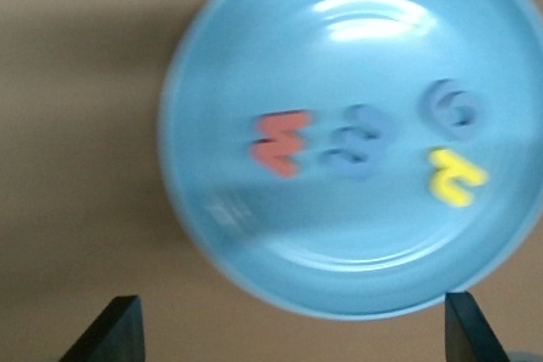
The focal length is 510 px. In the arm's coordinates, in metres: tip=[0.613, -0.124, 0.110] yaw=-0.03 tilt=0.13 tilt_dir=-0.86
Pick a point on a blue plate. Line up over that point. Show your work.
Blue plate: at (366, 97)
Where the gripper would land: (286, 184)
Error right in the image ≈ 0.042 m
Error up in the image ≈ 0.045 m
Image right, in the arm's axes = (cos(yaw), sin(yaw)) = (cos(-0.03), sin(-0.03)) = (1.000, -0.030)
Image up, in the arm's axes = (-sin(yaw), cos(yaw)) = (0.030, 1.000)
Move = error right × image right + error up × image up = 0.042 × (1.000, -0.030) + 0.045 × (0.030, 1.000) = (0.043, 0.044) m
Goal = tip + move = (0.613, -0.124) + (0.043, 0.044) = (0.656, -0.080) m
Distance to move = √(0.043² + 0.044²) = 0.062 m
Already lined up (within 0.02 m)? 0.062 ≥ 0.02, so no
